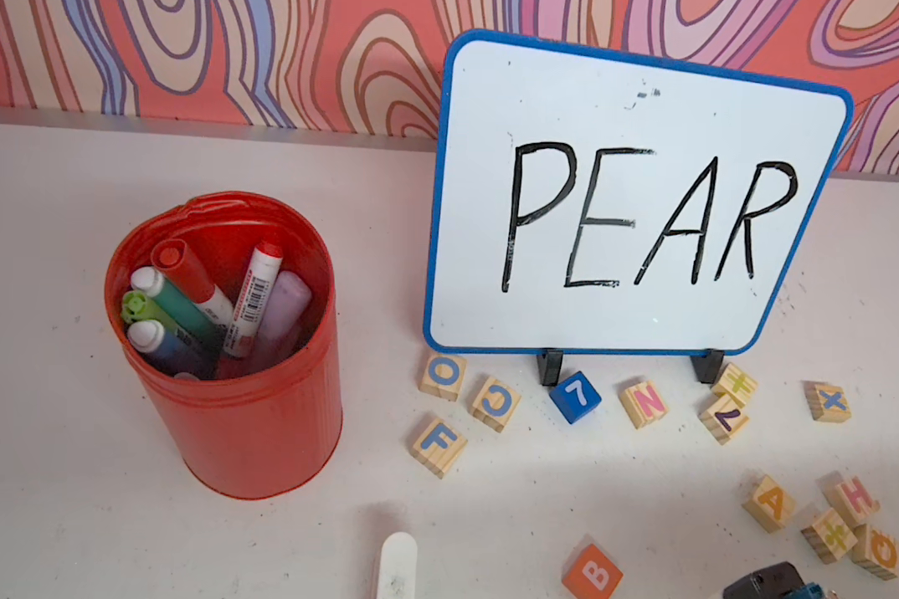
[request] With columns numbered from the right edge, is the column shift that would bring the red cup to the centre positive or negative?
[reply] negative
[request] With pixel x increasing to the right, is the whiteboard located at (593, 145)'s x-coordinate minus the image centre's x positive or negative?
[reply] positive
